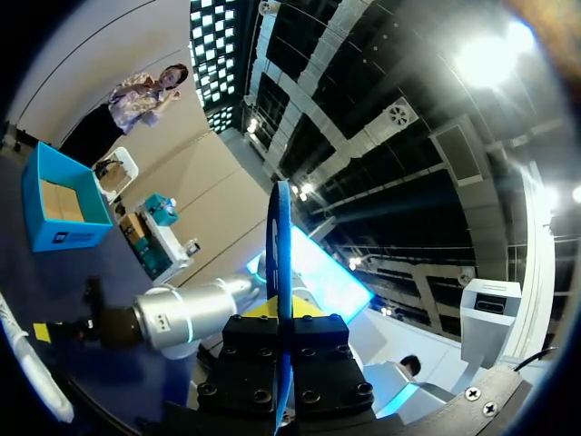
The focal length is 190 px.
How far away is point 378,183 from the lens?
4314 mm

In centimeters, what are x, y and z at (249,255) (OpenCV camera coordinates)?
(-43.4, 36.4, 206.2)

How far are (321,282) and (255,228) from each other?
3.283 ft

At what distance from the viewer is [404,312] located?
234.81 inches

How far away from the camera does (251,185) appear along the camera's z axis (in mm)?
2336

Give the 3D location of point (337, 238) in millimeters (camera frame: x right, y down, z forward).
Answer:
(1903, 625, 7366)

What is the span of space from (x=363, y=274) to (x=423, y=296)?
2.761 meters

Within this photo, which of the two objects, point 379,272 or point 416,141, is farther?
point 379,272

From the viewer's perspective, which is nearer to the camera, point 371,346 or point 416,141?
point 371,346

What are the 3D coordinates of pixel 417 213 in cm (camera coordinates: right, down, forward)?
(305.5, -20.5, 383.9)

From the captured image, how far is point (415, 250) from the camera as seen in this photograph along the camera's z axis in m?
4.469

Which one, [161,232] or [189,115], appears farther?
[189,115]

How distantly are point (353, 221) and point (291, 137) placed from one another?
3333 mm

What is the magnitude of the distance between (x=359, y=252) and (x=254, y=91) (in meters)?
6.848

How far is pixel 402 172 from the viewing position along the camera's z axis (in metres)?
3.541

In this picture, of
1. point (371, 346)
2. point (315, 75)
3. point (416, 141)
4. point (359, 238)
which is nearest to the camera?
point (371, 346)

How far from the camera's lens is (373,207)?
499.4cm

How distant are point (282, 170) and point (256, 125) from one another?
2.027 meters

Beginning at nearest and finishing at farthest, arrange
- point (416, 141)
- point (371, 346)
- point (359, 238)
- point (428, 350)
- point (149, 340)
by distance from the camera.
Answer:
point (149, 340) < point (428, 350) < point (371, 346) < point (416, 141) < point (359, 238)

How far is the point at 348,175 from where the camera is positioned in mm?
5045

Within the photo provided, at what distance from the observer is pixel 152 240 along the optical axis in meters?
1.559

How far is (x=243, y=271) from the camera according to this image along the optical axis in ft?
6.554

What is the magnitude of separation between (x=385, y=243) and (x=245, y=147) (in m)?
6.468
